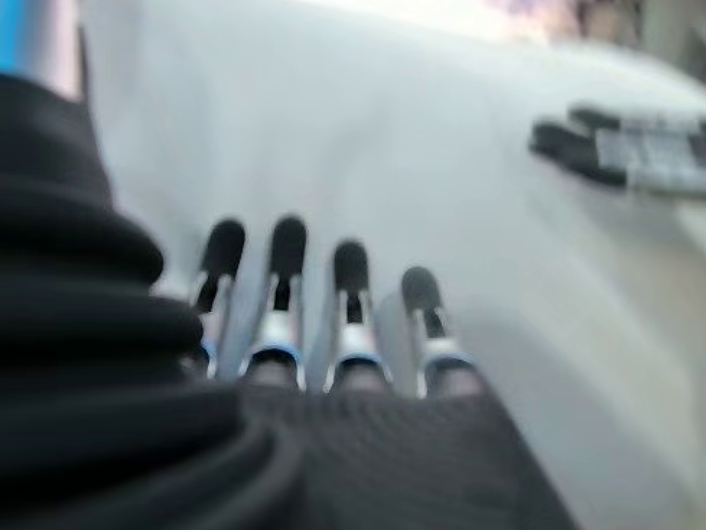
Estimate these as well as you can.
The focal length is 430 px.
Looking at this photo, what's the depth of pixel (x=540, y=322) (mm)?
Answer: 178
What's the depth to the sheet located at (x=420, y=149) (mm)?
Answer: 208
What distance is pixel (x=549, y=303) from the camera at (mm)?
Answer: 184
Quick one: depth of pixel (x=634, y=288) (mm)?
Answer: 204
